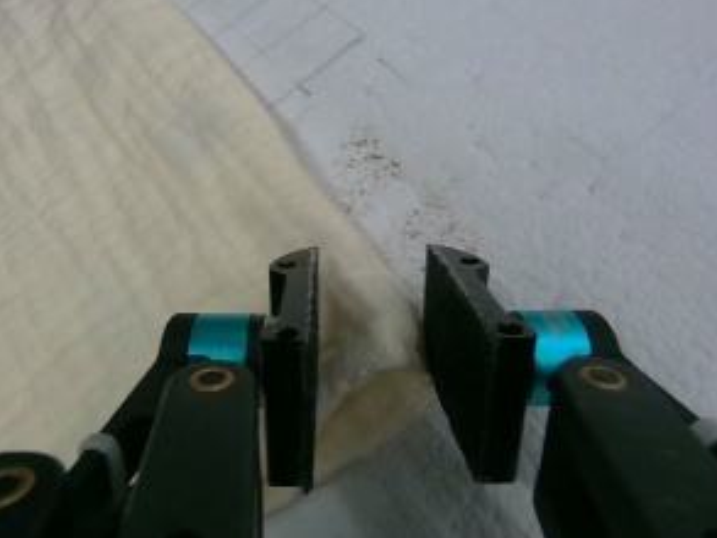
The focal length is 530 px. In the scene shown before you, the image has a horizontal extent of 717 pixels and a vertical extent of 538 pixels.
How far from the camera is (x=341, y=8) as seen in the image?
0.528 feet

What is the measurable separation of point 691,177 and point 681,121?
0.59 inches

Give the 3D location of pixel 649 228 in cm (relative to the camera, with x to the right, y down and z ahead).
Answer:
(6.0, -0.8, 11.4)

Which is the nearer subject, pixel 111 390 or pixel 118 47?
pixel 111 390

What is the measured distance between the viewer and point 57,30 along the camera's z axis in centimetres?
18.5

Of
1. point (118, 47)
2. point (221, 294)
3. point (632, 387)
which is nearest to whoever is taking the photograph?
point (632, 387)

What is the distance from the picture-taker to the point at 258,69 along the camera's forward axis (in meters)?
0.156

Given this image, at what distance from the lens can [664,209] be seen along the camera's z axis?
4.55 inches

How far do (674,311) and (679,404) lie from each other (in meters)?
0.044

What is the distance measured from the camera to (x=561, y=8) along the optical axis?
14.5 cm

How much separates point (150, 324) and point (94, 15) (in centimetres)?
12.9

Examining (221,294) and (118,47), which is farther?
(118,47)

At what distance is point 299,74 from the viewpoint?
0.152 m

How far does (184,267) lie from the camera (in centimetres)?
13.0

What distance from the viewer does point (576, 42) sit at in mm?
139

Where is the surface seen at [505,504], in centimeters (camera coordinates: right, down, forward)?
(2.6, 4.2, 9.7)

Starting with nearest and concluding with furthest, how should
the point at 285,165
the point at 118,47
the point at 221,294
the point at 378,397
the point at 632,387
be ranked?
the point at 632,387 < the point at 378,397 < the point at 221,294 < the point at 285,165 < the point at 118,47

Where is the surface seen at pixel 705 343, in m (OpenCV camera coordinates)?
(0.064, 0.014, 0.103)

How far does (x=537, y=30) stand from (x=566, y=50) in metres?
0.010

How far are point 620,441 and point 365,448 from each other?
0.163ft

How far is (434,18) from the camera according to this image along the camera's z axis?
15.2 centimetres

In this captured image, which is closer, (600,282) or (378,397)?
(378,397)

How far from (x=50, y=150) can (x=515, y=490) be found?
159mm
